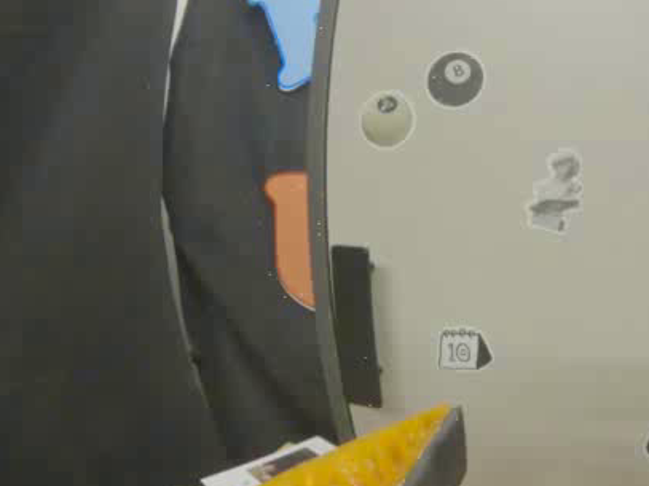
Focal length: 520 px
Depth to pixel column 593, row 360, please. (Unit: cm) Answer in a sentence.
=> Pixel column 593, row 360 sits 33.7cm from the camera.
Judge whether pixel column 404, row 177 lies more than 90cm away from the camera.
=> No
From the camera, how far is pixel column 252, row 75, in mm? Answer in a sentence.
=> In this image, the depth of pixel column 252, row 75 is roughly 1093mm.
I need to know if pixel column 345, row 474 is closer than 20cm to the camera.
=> Yes
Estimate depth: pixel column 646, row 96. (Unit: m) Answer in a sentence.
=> Seen from the camera, pixel column 646, row 96 lies at a depth of 0.293m.
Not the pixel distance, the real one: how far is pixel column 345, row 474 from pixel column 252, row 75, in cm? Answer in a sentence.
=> From pixel column 345, row 474 to pixel column 252, row 75 it is 109.7cm.
